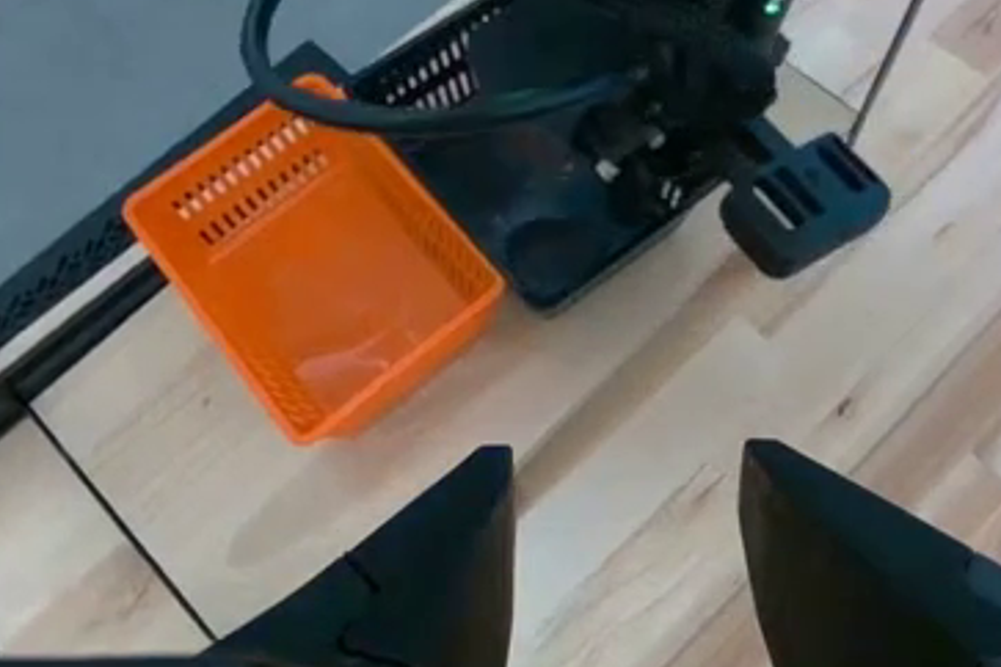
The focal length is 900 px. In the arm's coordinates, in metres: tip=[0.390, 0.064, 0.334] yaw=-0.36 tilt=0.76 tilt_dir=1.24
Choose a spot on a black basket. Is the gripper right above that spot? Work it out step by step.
Black basket: at (563, 252)
Spot straight below the gripper: (589, 655)
Error right in the picture ≈ -0.009 m
Error up in the picture ≈ 0.203 m
Picture right, in the arm's axes = (cos(yaw), sin(yaw)) = (cos(-0.36), sin(-0.36)) = (0.936, -0.352)
Picture up, in the arm's axes = (-sin(yaw), cos(yaw)) = (0.352, 0.936)
Move = error right × picture right + error up × picture up = -0.009 × (0.936, -0.352) + 0.203 × (0.352, 0.936) = (0.063, 0.193) m
New position = tip + move = (0.390, 0.064) + (0.063, 0.193) = (0.453, 0.257) m
Distance to move = √(0.063² + 0.193²) = 0.203 m
Lined up (within 0.02 m)? 0.203 ≥ 0.02, so no
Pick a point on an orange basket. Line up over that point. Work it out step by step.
Orange basket: at (318, 263)
Spot straight below the gripper: (589, 655)
Error right in the picture ≈ -0.139 m
Error up in the picture ≈ 0.194 m
Picture right, in the arm's axes = (cos(yaw), sin(yaw)) = (cos(-0.36), sin(-0.36)) = (0.936, -0.352)
Picture up, in the arm's axes = (-sin(yaw), cos(yaw)) = (0.352, 0.936)
Move = error right × picture right + error up × picture up = -0.139 × (0.936, -0.352) + 0.194 × (0.352, 0.936) = (-0.062, 0.231) m
New position = tip + move = (0.390, 0.064) + (-0.062, 0.231) = (0.328, 0.295) m
Distance to move = √((-0.062)² + 0.231²) = 0.239 m
Lined up before moving (within 0.02 m)? 0.239 ≥ 0.02, so no
